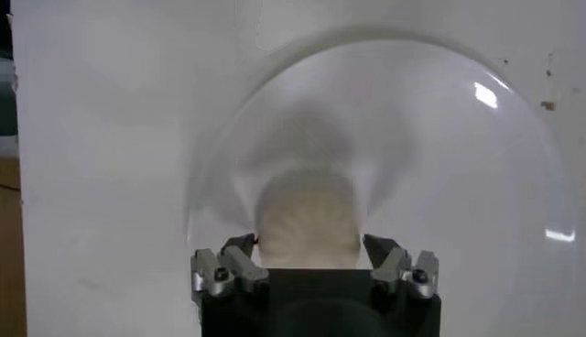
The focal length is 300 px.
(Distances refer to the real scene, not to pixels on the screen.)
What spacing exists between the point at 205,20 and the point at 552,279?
0.383 meters

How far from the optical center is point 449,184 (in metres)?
0.259

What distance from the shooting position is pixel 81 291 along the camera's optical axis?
232 millimetres

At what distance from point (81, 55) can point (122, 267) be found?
0.167 metres

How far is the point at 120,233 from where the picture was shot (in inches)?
9.19

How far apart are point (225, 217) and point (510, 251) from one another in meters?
0.254

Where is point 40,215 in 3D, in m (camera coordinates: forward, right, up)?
(0.226, -0.195, -0.035)

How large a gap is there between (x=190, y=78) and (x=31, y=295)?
20.6 centimetres

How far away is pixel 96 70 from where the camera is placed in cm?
22.8

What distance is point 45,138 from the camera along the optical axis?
8.87 inches

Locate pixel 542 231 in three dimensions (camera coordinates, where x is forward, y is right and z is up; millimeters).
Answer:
(271, 224, -56)

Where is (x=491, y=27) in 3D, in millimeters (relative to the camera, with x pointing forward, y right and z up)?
(263, 173, 126)

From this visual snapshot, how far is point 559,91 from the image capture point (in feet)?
0.896

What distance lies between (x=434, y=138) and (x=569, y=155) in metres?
0.139

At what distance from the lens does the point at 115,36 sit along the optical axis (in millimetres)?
229

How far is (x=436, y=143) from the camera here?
254 mm

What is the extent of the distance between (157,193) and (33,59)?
0.442ft

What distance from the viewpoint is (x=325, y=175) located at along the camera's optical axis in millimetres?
245
